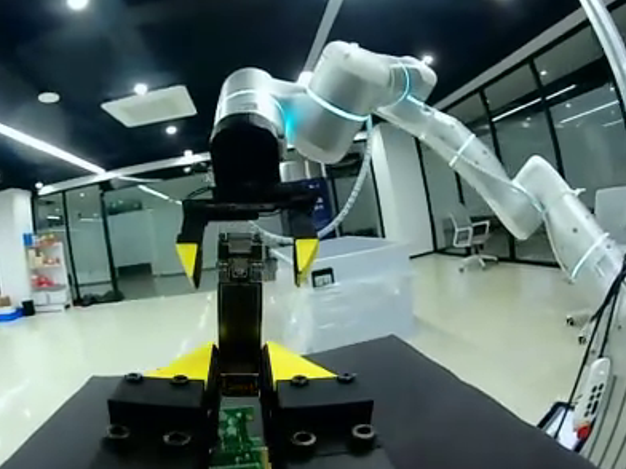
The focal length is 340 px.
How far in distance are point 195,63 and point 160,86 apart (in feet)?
1.460

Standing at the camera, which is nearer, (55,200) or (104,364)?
(104,364)

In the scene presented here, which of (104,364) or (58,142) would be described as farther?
(58,142)

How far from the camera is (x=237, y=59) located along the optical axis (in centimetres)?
299.1

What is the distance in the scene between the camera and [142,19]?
196.7cm

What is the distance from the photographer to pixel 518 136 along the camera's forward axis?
147.14 inches

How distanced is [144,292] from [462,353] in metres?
4.791

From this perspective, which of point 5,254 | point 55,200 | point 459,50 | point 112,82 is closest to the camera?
point 112,82

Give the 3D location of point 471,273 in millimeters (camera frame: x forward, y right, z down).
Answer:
(4268, 2217, 546)

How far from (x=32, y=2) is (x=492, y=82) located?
5106 millimetres

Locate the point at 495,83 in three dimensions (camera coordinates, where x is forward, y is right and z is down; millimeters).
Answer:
(3825, 2632, -1987)

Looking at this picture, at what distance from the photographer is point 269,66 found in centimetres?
327.0

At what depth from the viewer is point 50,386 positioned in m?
1.829

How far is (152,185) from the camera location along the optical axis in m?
5.210

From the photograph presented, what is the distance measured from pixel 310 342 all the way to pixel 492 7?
354.3 centimetres

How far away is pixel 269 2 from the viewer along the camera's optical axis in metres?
2.203

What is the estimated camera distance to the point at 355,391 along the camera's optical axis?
0.273 feet

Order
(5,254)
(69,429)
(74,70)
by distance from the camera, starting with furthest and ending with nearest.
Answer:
(5,254)
(74,70)
(69,429)

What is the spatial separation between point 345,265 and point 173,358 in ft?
5.392

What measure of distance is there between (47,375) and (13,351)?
1.105 m

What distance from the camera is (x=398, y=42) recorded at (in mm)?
3168

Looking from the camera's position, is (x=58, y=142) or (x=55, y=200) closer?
(x=58, y=142)

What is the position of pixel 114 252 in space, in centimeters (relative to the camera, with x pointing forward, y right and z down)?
(496.5, -332.6, 34.4)
